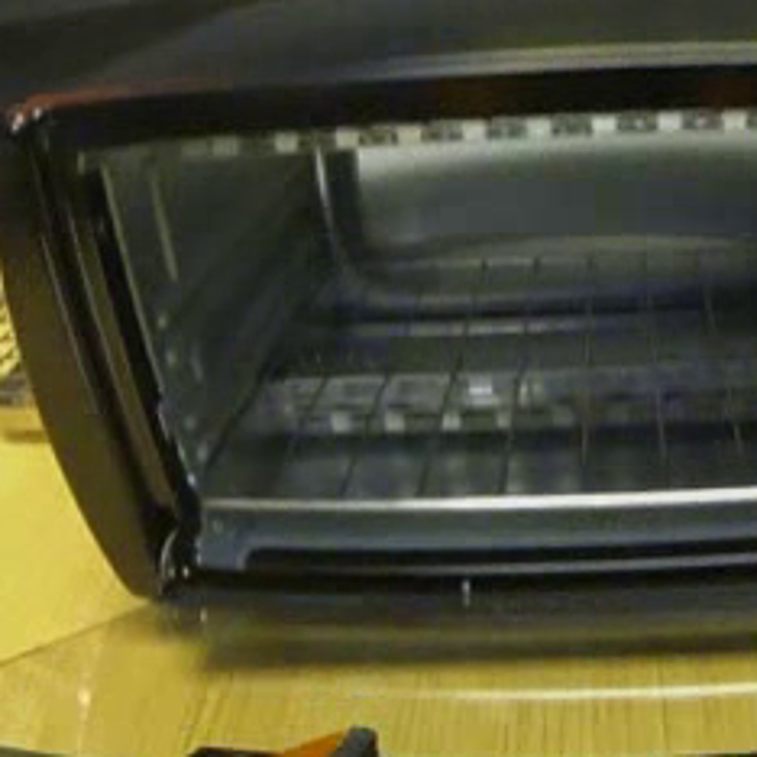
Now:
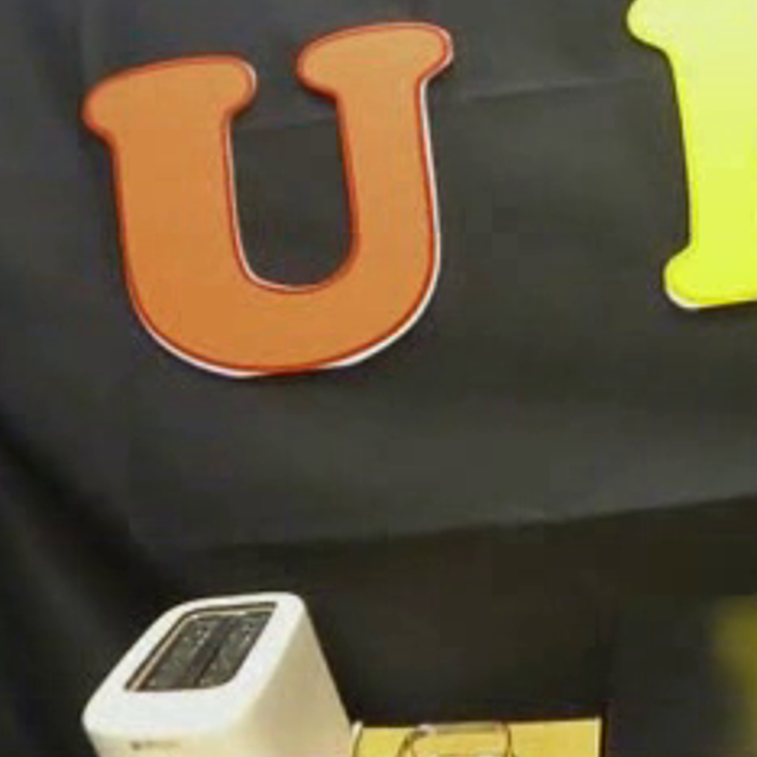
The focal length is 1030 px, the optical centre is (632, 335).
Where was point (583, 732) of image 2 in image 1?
hidden
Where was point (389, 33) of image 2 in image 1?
out of view
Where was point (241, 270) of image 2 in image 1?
out of view
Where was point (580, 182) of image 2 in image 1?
out of view
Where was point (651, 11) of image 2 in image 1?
out of view
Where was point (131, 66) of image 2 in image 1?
out of view
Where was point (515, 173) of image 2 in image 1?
out of view
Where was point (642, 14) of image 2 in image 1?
out of view
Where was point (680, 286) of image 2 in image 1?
out of view
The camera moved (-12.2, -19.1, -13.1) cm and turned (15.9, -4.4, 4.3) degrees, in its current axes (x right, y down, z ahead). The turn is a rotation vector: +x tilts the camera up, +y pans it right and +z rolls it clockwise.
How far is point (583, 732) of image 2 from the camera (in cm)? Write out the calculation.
In image 1: hidden, so can't triangulate
Depth ~ 69.5 cm
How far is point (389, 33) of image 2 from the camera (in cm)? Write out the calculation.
In image 1: out of view, so can't triangulate
Depth ~ 70.0 cm
